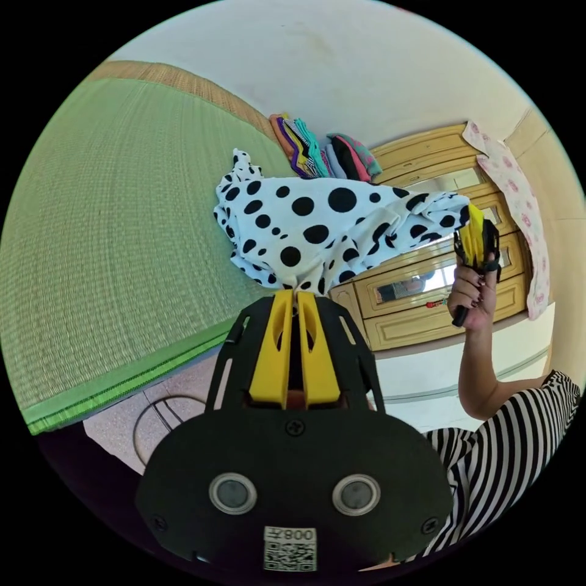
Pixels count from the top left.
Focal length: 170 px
- At what distance from the camera does the point at x=363, y=432 appear? Measure in mm. Tell me briefly.
- About 45 mm from the camera.
- Need the camera-distance difference: the point at x=383, y=366 minus the point at x=195, y=347. Measure in mm. Tell me briefly.
- 1668 mm farther.
- If I'm looking through this camera, how far away is the point at x=315, y=355? Measure in mm. Tell me briefly.
- Roughly 78 mm from the viewpoint.
- Is the point at x=290, y=168 nearer to the point the photo was taken from than the point at x=191, y=220? Yes or no?
- No.
- Give me the range from the camera to the point at x=259, y=311. Measure in mm. Answer in a sentence.
- That's 103 mm.
